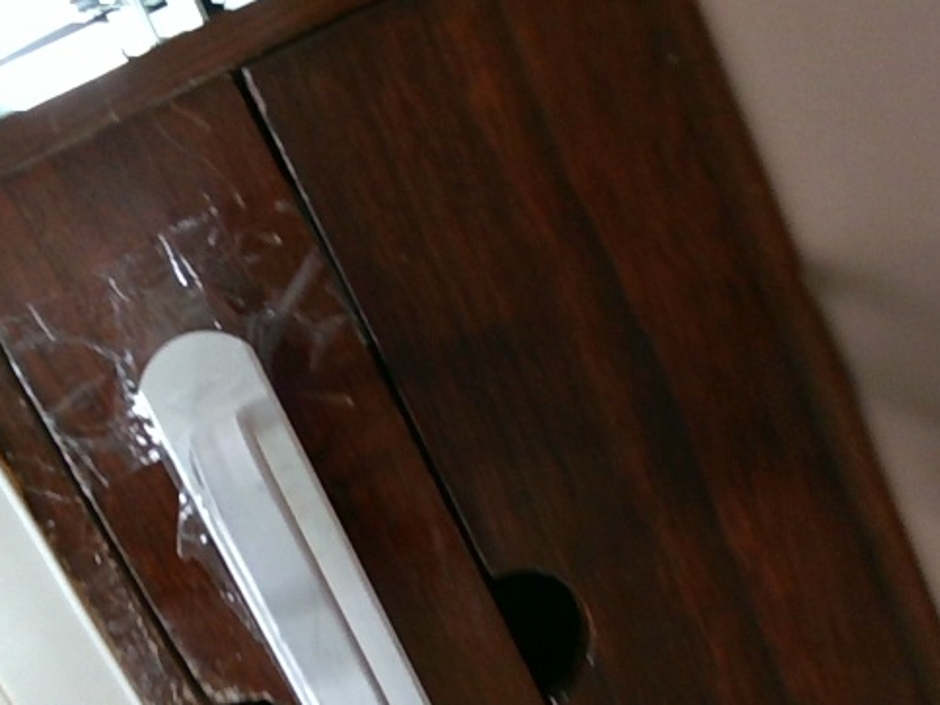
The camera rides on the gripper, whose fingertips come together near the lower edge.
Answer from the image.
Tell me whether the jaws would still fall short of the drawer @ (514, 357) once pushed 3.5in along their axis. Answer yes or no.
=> No
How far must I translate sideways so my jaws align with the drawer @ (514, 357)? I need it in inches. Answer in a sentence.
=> Seen from the wrist camera, the drawer @ (514, 357) is offset from the fingertips by 2.1in right.
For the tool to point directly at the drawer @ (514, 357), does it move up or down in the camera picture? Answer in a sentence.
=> From the wrist cam's viewpoint, getting the tool on the drawer @ (514, 357) means going up.
